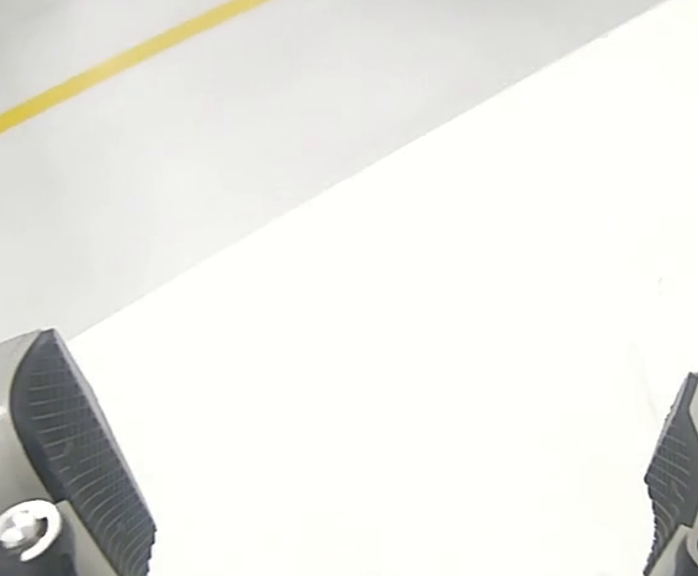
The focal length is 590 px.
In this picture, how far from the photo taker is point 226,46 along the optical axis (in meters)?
1.827

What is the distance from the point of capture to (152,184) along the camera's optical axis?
1.560m

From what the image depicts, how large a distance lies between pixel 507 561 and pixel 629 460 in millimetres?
87

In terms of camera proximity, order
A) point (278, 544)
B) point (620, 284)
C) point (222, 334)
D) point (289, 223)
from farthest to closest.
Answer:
1. point (289, 223)
2. point (222, 334)
3. point (620, 284)
4. point (278, 544)

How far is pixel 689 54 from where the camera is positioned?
0.460 meters

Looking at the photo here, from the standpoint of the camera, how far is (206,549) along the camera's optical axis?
12.53 inches

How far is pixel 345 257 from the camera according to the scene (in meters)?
0.411

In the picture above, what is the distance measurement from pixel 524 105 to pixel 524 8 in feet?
4.588

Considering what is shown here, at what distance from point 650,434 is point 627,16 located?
1.582 meters

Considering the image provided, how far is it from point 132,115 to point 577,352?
1652mm

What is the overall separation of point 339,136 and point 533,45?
1.849ft

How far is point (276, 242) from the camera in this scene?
0.429 m

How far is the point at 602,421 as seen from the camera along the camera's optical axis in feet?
1.037

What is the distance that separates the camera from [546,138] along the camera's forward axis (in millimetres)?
439

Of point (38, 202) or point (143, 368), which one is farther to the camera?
point (38, 202)

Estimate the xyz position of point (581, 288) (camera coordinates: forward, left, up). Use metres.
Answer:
(0.365, -0.147, 0.001)

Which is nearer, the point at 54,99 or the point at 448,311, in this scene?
the point at 448,311

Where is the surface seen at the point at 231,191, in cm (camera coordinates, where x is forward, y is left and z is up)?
(149.5, 28.4, 23.1)

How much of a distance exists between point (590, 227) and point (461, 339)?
4.72 inches

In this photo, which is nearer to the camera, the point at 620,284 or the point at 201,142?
the point at 620,284

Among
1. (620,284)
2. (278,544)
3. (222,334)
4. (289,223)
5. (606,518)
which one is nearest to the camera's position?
(606,518)

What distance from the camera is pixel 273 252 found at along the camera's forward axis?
1.394ft

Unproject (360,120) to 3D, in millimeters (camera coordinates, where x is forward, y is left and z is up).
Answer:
(1543, -32, 420)
